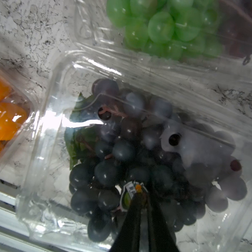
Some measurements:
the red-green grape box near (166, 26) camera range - 9.5 centimetres
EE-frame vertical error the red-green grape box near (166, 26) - 9.9 centimetres up
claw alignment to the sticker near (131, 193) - 0.9 centimetres to the left; 0.9 centimetres up
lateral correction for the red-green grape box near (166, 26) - 1.4 centimetres to the right
